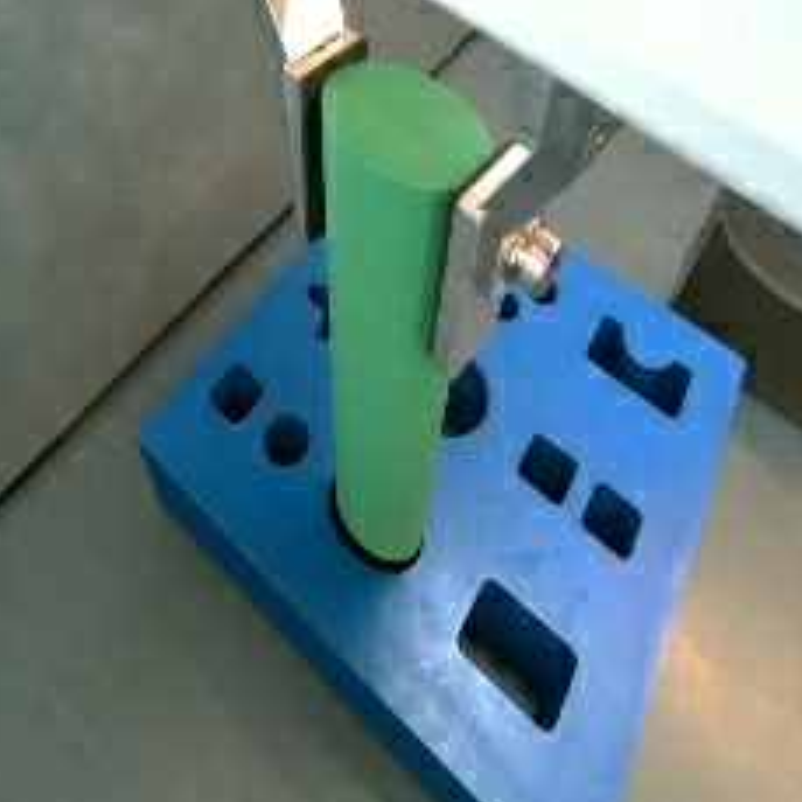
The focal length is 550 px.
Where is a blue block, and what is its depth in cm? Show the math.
Location: (513, 670)
Edge pixels: (322, 677), (671, 313)
Apparent span = sqrt((671 - 322)**2 + (677 - 313)**2) = 504 px
Physical span ~ 24.1 cm
Distance = focal length * physical span / apparent span = 550 * 24.1 / 504 = 26.3 cm
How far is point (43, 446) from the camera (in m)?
0.306
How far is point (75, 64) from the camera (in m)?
0.312
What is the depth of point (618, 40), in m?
0.069
